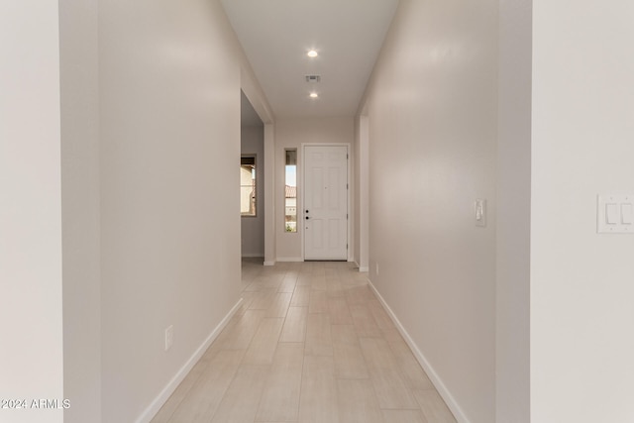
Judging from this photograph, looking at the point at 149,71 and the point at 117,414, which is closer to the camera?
the point at 117,414

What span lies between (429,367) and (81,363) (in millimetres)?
1889

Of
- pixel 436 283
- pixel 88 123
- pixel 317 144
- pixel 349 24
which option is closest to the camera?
pixel 88 123

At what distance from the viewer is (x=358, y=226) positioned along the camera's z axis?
6.43 metres

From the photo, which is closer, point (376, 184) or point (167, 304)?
point (167, 304)

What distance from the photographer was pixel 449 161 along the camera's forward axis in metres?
1.97

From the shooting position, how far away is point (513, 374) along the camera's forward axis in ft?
3.83

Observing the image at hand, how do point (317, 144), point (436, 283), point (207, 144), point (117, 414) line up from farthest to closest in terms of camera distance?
point (317, 144)
point (207, 144)
point (436, 283)
point (117, 414)

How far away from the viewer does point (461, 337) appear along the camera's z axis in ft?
5.84

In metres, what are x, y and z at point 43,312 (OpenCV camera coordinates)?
(-0.76, 0.28, 1.02)

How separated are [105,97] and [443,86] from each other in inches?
65.3

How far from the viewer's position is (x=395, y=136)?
3.31 metres

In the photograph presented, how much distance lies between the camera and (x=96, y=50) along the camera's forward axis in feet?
3.88

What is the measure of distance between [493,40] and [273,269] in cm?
536

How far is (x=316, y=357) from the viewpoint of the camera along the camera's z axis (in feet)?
8.55

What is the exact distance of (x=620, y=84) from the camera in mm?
1103

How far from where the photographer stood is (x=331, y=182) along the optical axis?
7234 mm

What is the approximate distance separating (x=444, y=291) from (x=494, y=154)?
876 mm

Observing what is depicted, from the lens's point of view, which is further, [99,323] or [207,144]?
[207,144]

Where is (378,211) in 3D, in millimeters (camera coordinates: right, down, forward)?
(710, 0, 4254)

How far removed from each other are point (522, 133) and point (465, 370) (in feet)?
3.81

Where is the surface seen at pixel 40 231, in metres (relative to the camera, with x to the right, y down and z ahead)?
(-0.76, 0.05, 1.02)

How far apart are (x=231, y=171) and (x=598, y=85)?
9.66 ft
